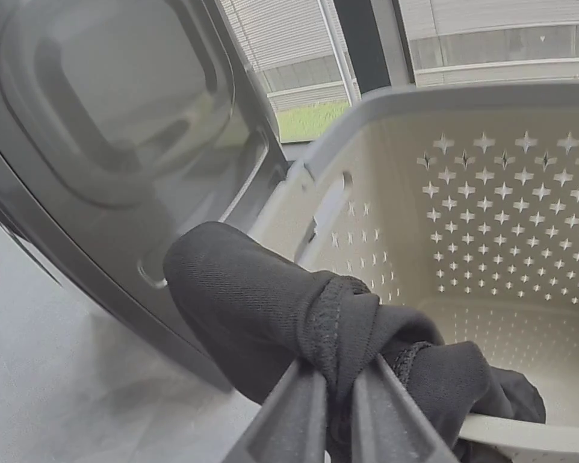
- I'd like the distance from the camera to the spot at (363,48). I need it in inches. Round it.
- Approximately 18 in.
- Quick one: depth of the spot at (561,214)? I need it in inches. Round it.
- Approximately 10 in.
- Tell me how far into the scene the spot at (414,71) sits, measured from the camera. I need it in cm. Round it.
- Approximately 58 cm.
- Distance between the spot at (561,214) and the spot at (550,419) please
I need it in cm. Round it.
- Approximately 27 cm.
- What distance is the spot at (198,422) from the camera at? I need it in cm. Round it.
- Approximately 50 cm.
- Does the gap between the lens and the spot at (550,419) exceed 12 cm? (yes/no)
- Yes.
